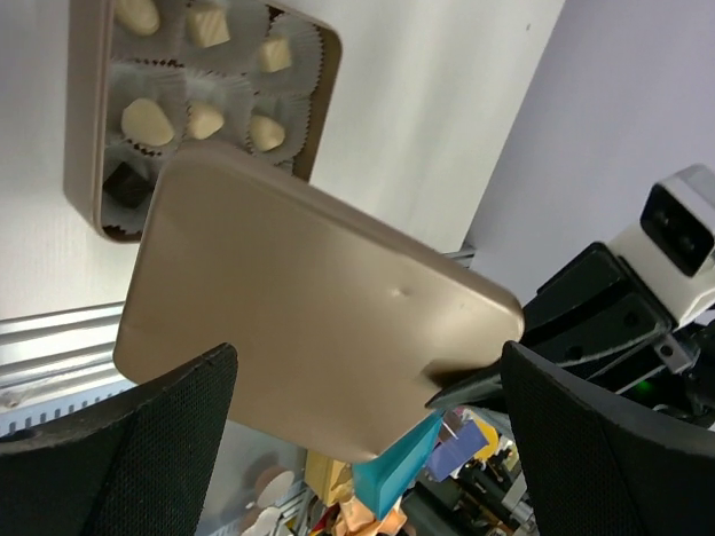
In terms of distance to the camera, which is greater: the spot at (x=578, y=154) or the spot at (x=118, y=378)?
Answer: the spot at (x=578, y=154)
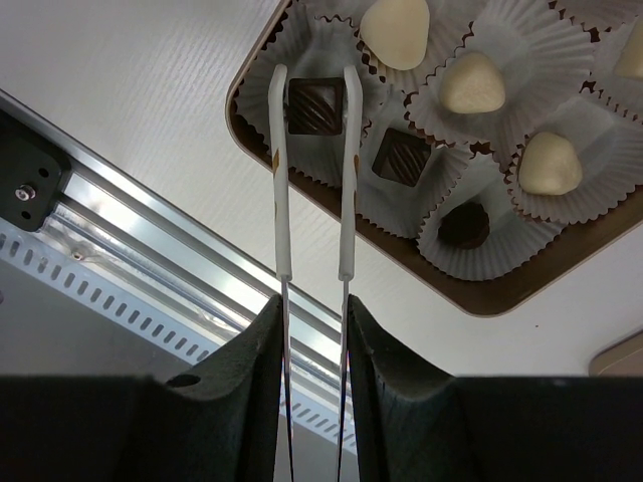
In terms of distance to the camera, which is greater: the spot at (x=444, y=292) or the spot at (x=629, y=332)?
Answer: the spot at (x=629, y=332)
